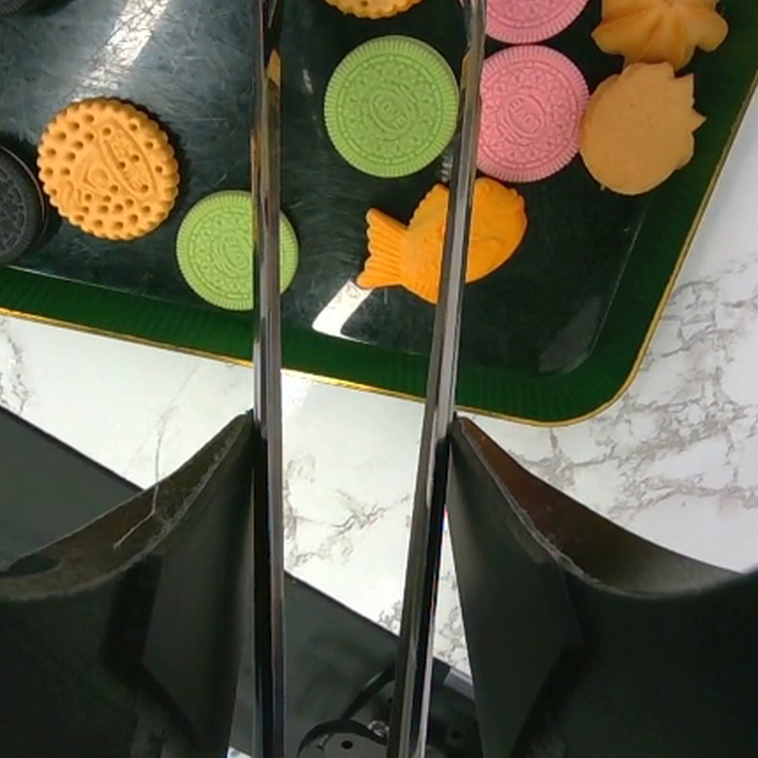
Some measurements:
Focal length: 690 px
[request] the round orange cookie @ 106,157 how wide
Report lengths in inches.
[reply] About 1.9 in across.
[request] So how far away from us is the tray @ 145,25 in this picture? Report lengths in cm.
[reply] Approximately 22.8 cm.
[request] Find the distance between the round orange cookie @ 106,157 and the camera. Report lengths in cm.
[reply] It's about 23.4 cm away.
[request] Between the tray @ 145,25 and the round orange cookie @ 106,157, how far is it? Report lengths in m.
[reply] My estimate is 0.046 m.
